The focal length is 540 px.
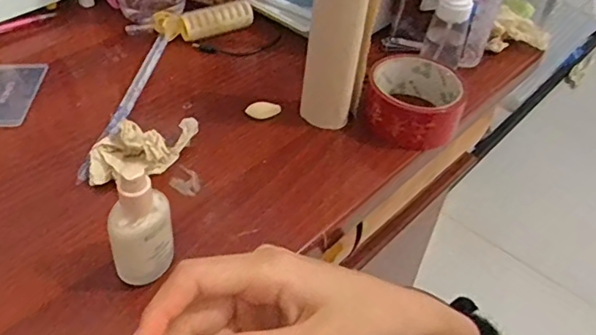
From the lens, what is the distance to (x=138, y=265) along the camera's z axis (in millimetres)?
363

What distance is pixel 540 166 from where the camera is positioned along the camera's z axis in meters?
1.604

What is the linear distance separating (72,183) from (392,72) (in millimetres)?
320

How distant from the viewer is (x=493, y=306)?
4.500 feet

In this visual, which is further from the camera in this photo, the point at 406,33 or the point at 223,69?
the point at 406,33

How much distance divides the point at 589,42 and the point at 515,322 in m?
1.106

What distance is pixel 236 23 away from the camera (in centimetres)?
61.1

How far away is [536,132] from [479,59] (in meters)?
1.223

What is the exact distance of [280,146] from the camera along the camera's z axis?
0.495 meters

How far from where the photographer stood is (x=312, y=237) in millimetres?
441

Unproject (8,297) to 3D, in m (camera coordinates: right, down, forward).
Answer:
(-0.204, 0.091, 0.368)

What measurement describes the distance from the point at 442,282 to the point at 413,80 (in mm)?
920

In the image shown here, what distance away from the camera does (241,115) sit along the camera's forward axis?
523 mm

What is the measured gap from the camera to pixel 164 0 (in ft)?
2.062

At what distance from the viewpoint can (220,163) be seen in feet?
1.557

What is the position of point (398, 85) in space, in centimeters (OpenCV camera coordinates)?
(10.2, -8.6, 55.7)

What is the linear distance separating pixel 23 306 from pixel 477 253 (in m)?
1.188

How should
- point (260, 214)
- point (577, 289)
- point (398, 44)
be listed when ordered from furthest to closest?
point (577, 289) > point (398, 44) > point (260, 214)

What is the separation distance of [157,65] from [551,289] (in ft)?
3.728

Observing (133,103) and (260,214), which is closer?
(260,214)

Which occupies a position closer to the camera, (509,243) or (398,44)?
(398,44)

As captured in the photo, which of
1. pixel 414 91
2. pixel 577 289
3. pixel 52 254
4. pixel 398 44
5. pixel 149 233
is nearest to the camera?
pixel 149 233

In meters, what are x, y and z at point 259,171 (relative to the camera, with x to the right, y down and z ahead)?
(-0.035, 0.003, 0.474)
